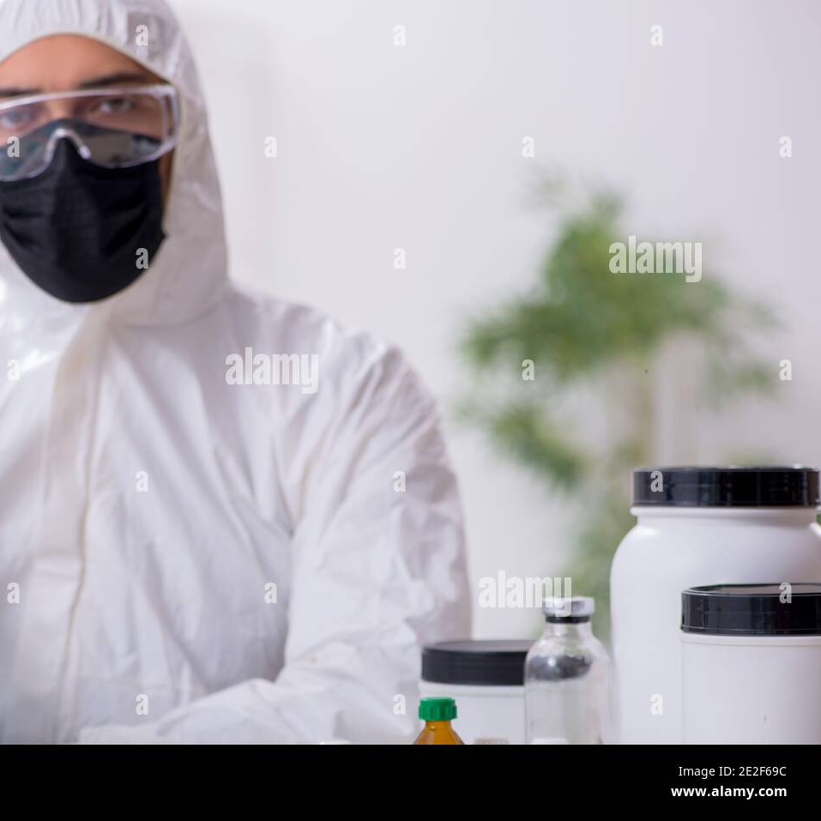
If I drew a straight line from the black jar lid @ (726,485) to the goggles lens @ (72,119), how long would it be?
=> approx 0.59 metres
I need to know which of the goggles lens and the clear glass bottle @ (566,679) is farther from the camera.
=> Probably the goggles lens.
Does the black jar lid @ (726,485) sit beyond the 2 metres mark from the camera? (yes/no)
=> no
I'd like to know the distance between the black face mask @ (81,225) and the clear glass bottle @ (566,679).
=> 0.53 metres or so.
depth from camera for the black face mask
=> About 1.34 metres from the camera.
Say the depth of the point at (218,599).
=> About 1.32 metres.
